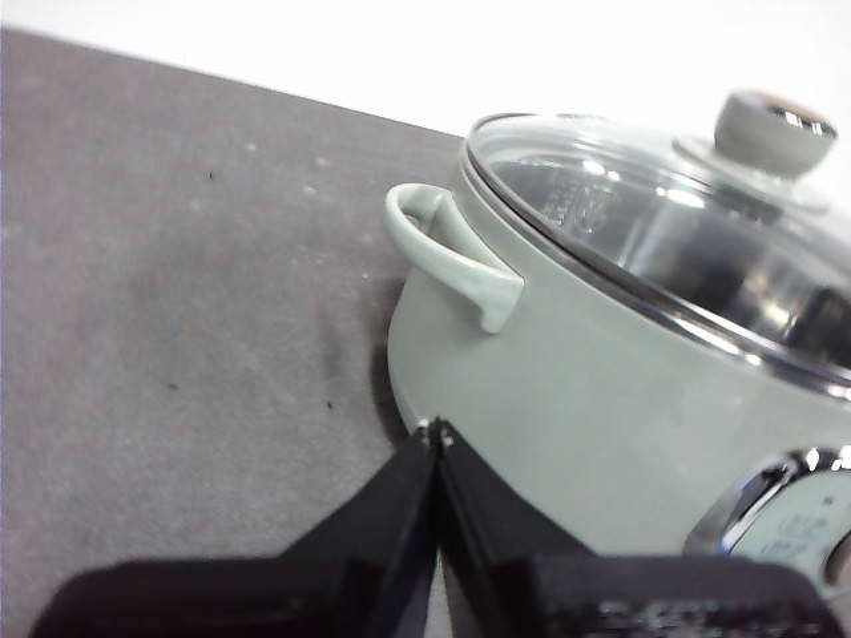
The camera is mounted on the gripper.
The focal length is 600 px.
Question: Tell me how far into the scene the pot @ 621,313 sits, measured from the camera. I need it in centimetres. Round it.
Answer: Around 19 cm.

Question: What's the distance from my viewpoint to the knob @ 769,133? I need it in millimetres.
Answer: 244 mm from the camera.

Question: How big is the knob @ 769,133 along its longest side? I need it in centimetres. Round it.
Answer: Somewhere around 4 cm.

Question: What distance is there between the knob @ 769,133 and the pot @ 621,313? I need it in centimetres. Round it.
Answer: Looks like 12 cm.

